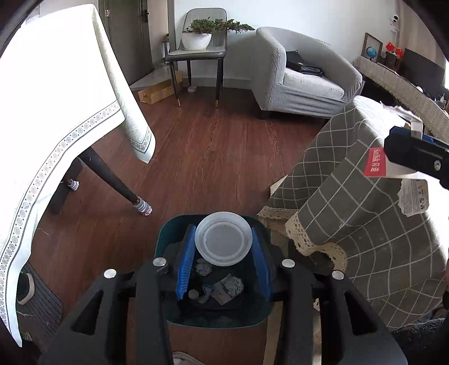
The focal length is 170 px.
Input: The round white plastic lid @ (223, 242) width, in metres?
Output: 0.042
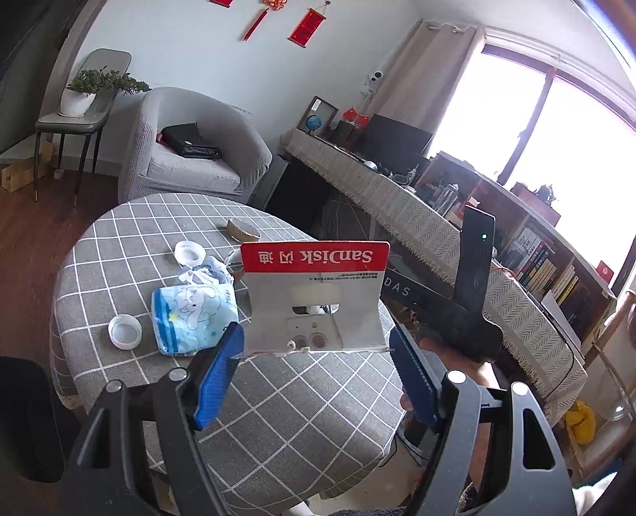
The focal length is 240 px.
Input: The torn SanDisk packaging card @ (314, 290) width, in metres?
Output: 0.071
